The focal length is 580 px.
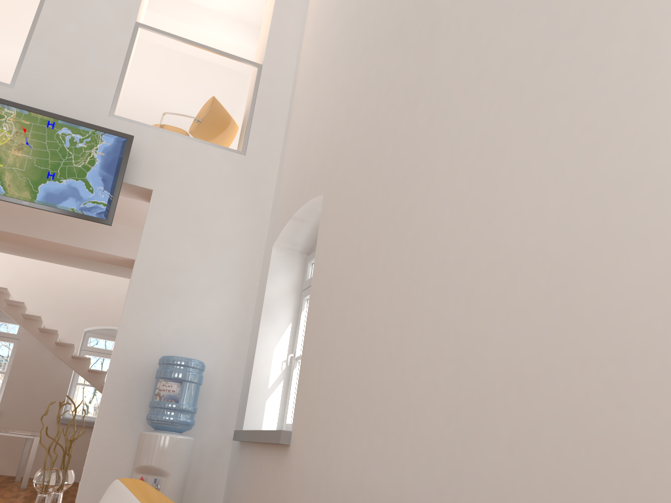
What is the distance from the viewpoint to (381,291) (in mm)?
2804

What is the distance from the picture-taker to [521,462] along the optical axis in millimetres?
1640

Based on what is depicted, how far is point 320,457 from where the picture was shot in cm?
304

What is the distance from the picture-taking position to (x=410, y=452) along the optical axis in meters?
2.21

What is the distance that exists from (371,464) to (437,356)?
63cm

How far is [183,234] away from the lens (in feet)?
17.5

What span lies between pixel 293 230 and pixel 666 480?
13.3 ft

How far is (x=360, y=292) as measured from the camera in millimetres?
3062

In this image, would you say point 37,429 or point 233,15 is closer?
point 233,15

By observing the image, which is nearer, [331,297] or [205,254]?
[331,297]

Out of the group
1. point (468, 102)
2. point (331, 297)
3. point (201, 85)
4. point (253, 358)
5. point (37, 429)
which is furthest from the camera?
point (37, 429)

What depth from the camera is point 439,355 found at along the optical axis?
2.18 metres

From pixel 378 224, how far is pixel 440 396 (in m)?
1.16

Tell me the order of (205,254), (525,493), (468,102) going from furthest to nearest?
(205,254), (468,102), (525,493)

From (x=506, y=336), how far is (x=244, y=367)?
3706 millimetres

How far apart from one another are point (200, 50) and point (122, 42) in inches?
29.4

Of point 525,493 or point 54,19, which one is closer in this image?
point 525,493

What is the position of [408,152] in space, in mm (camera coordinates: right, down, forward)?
(363, -494, 2891)

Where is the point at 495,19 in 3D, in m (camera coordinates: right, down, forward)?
(0.65, -0.95, 2.37)

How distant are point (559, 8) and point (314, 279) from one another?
7.65ft

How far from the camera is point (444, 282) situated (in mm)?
2268

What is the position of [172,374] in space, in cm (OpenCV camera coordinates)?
(-128, 97, 455)

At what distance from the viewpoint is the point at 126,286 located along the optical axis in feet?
36.7
